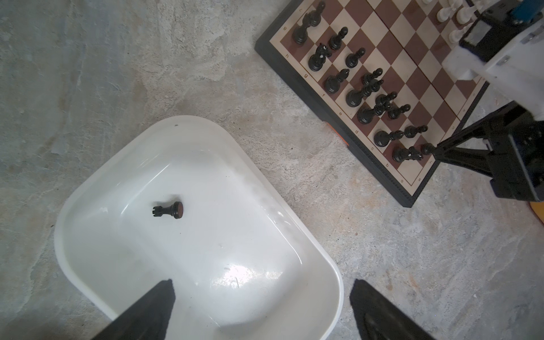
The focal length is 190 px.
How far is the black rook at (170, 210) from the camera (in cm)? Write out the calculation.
Actual span ~ 3.1 cm
Endpoints: (153, 210), (183, 210)
Apparent span = 183 - 153 = 30 px
Depth = focal length * actual span / apparent span = 190 * 3.1 / 30 = 19.6 cm
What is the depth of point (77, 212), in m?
0.151
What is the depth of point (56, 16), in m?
0.197
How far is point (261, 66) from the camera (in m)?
0.239
